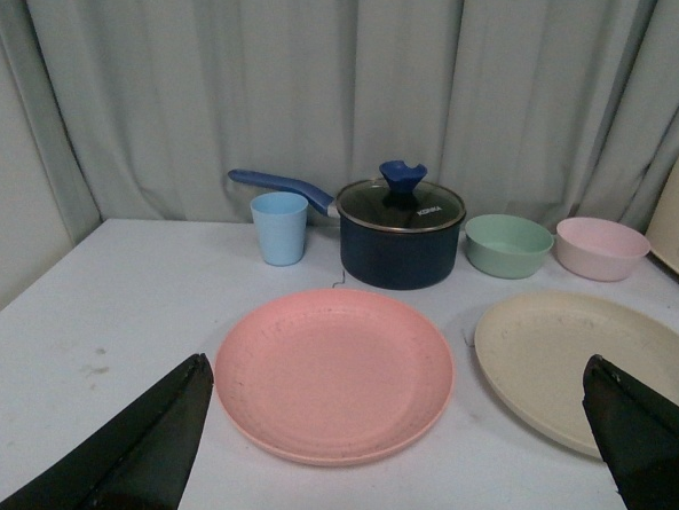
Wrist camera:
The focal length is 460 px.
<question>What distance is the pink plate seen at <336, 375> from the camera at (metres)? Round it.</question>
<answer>roughly 0.45 metres</answer>
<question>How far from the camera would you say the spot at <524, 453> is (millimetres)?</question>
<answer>roughly 376 millimetres</answer>
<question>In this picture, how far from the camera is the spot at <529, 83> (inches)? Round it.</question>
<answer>roughly 23 inches</answer>
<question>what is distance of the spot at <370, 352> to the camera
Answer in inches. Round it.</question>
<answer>roughly 19 inches</answer>
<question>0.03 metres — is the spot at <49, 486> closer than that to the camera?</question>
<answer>no</answer>
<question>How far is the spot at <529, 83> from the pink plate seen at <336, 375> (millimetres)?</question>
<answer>roughly 440 millimetres</answer>
